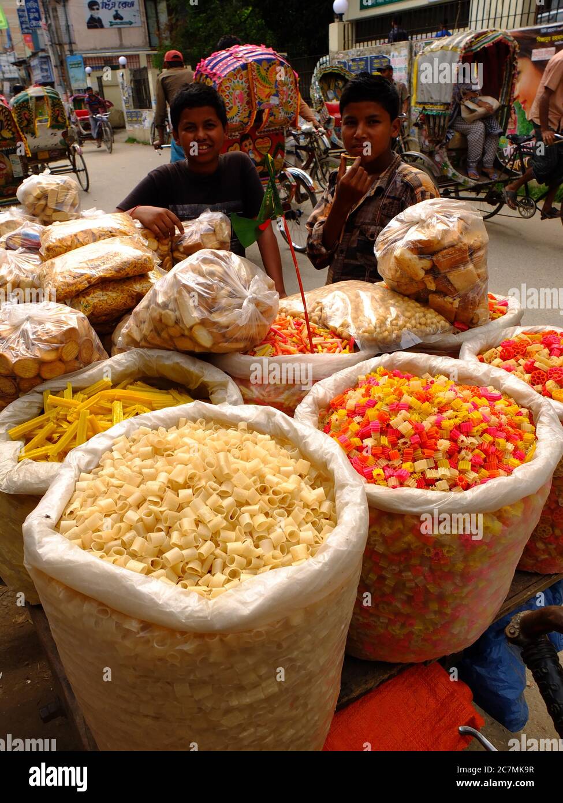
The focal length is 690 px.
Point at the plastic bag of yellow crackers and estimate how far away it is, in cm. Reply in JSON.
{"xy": [197, 634], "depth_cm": 84.4}
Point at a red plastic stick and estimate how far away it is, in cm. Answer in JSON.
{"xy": [299, 282], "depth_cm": 140.9}
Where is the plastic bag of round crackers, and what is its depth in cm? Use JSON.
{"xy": [368, 314], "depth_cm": 149.2}
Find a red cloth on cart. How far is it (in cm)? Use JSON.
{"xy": [408, 714], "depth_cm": 122.0}
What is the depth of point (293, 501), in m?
0.989
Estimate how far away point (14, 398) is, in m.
1.326
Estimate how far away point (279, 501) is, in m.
0.987
